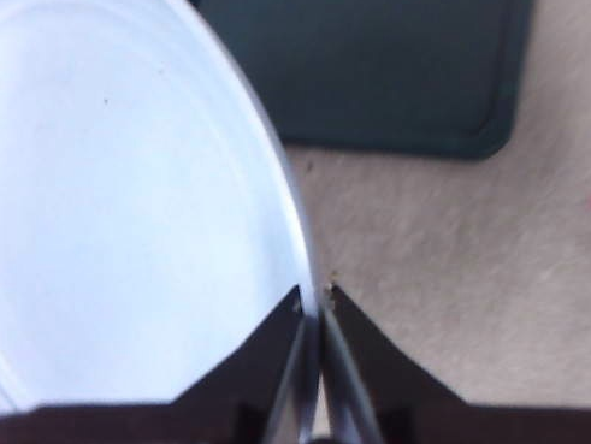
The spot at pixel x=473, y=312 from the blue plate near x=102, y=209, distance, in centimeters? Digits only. 19.9
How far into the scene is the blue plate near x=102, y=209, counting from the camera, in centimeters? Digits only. 17.6
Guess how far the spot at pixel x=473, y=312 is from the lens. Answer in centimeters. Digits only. 28.8
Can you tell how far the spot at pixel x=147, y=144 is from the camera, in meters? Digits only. 0.159
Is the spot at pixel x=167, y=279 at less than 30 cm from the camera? Yes.
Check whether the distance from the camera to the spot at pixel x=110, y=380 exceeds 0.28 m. No.
